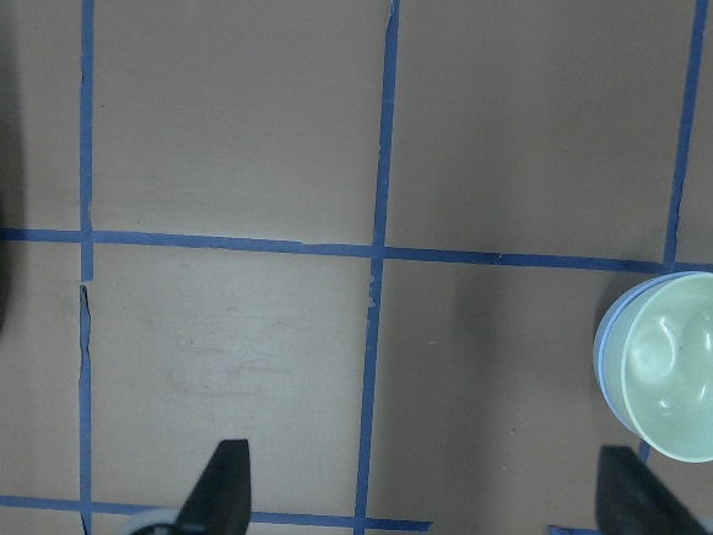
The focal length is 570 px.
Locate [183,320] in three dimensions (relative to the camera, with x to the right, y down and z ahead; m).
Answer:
(-0.148, 0.046, 0.485)

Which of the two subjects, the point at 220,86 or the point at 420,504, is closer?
the point at 220,86

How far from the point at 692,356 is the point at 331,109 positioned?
1.178ft

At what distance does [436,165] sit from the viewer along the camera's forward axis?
46.6 centimetres

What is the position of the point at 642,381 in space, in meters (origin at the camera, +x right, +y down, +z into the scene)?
(0.238, 0.094, 0.472)

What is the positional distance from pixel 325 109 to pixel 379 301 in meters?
0.16

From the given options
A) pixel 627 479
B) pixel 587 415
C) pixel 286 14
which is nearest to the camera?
pixel 627 479

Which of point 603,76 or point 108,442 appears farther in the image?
point 108,442

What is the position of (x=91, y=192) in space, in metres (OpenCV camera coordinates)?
(-0.220, -0.063, 0.474)

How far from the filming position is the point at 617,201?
0.47m

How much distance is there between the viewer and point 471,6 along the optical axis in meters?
0.45

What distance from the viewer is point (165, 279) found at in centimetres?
48.1

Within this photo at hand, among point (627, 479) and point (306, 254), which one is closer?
point (627, 479)

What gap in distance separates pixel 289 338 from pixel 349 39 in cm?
24.9

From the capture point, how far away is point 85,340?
48.9cm

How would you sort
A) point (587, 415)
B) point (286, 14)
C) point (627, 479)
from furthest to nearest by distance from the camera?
point (587, 415) > point (286, 14) > point (627, 479)

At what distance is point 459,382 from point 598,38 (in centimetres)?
30.1

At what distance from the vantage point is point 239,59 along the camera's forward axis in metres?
0.46

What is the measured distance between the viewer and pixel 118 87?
1.520 ft

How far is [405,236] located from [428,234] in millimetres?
19

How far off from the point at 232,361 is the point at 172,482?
12.5 cm

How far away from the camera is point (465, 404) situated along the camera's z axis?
1.608 ft

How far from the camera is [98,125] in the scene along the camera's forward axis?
467 mm
